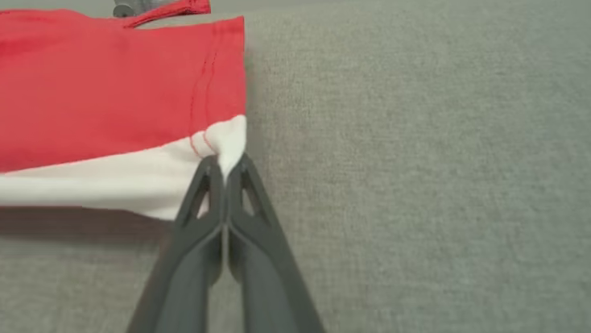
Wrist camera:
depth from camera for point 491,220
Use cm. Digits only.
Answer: 15.2
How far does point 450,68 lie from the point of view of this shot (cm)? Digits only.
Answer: 21.2
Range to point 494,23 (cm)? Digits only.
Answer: 24.6
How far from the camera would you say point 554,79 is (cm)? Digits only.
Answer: 20.7
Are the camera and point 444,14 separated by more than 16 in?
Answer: No
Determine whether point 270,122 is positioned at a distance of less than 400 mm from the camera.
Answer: Yes
